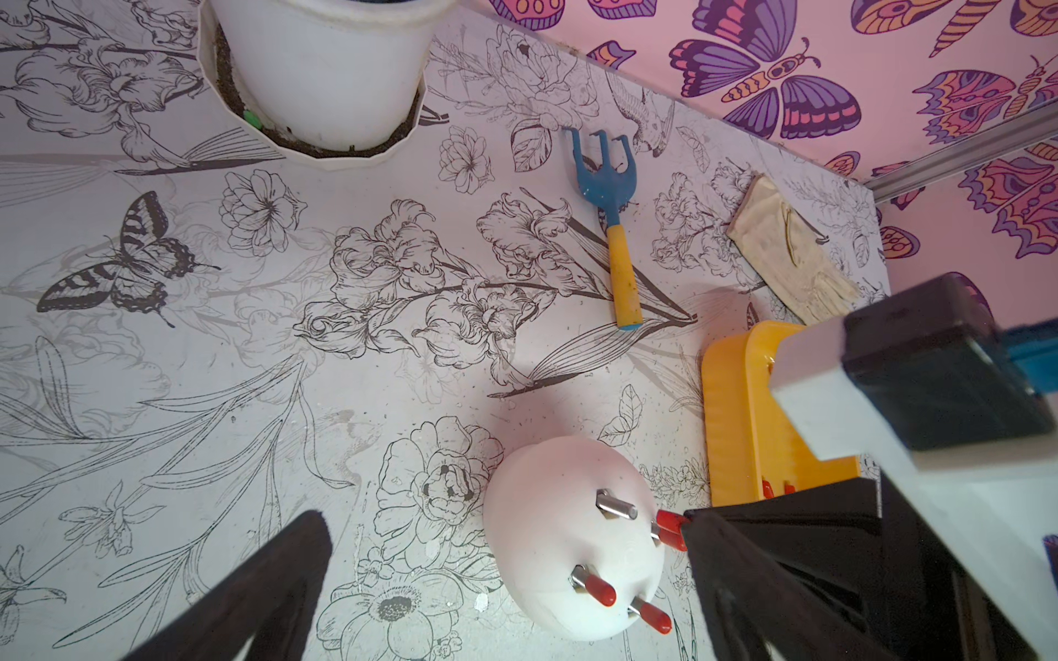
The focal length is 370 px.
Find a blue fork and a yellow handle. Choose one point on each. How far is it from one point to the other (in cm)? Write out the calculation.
Blue fork: pixel (608, 187), depth ≈ 39.2 cm
Yellow handle: pixel (622, 276), depth ≈ 37.8 cm
Gap across the image ≈ 9.1 cm
Depth gap = 39.2 - 37.8 = 1.4 cm
Total distance = sqrt(gap across the image^2 + depth gap^2) = sqrt(9.1^2 + 1.4^2) = 9.2 cm
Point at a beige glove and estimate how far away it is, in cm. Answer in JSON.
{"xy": [769, 232], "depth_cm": 51.6}
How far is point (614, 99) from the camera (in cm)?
44.9
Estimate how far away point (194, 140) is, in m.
0.269
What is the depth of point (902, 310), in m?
0.097
